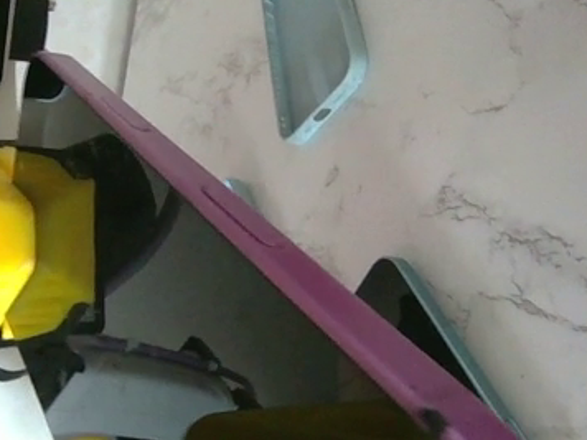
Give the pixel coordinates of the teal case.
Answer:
(314, 14)

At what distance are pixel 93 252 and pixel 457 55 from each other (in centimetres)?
17.9

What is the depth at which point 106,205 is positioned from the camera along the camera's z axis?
6.37 inches

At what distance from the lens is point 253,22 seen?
0.455 meters

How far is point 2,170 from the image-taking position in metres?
0.170

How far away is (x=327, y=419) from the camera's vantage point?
0.072 metres

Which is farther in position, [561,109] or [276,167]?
[276,167]

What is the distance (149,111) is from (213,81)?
0.157 metres

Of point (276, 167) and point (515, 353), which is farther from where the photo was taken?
point (276, 167)

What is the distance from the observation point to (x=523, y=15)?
0.243 metres

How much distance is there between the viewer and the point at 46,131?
200 mm

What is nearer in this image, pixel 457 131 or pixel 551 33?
pixel 551 33

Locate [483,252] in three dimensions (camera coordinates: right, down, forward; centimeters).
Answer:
(7.0, 1.2, 24.2)

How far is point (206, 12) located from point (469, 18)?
1.053 feet

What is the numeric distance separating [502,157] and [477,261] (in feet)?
0.129

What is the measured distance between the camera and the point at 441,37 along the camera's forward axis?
28.1cm

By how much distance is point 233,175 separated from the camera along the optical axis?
0.443 m

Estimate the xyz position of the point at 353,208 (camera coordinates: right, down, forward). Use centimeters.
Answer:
(2.9, -0.6, 31.7)
